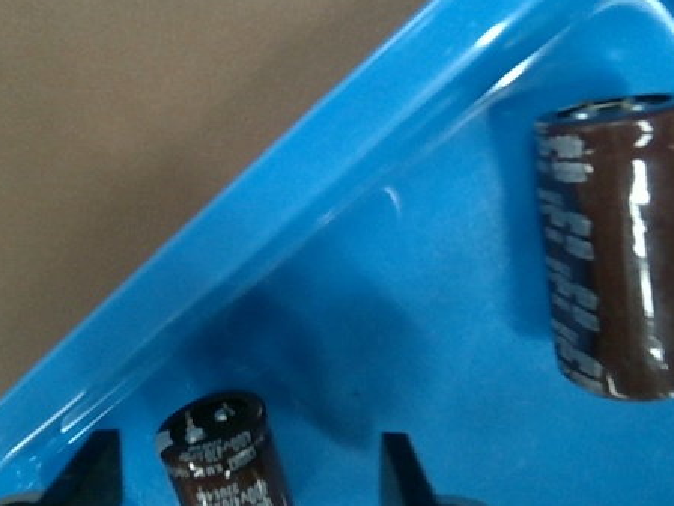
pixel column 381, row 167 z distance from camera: 14 centimeters.
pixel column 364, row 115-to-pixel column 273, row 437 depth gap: 4 centimeters.
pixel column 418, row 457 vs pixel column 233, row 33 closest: Pixel column 233, row 33.
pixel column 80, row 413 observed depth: 15 centimeters.
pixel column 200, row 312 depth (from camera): 15 centimeters.
